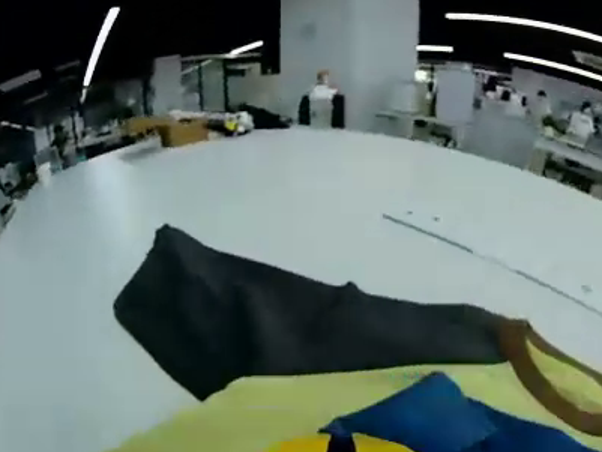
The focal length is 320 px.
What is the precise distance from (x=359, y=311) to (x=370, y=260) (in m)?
0.084

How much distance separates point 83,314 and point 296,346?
0.658 feet

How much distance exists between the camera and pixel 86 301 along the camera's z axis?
25.0cm

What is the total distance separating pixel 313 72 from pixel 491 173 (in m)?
2.541

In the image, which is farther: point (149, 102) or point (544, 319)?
point (149, 102)

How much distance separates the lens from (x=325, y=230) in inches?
13.80

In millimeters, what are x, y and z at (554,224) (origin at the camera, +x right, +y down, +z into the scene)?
(383, -23, 377)

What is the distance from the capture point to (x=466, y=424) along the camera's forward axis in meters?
0.114

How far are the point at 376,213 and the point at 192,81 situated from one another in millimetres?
6017

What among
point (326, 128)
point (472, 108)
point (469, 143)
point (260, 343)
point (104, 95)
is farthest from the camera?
point (104, 95)

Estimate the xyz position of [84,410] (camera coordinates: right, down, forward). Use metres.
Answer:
(-0.141, 0.105, 0.141)

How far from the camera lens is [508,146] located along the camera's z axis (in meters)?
1.411

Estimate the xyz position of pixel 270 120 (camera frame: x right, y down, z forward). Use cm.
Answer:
(-13.2, -44.8, 129.9)

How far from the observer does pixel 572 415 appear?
0.107 meters

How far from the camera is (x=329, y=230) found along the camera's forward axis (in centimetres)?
35.0

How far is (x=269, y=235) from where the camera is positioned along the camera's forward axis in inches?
13.72

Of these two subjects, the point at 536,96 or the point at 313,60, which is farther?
the point at 536,96

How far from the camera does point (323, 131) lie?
1.162m

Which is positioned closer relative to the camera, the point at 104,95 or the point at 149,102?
the point at 104,95

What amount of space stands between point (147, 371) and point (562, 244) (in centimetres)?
47.5

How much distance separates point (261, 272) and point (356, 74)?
8.728ft

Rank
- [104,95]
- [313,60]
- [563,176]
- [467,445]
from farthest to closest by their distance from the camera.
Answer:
1. [104,95]
2. [563,176]
3. [313,60]
4. [467,445]

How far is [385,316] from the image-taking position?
207mm
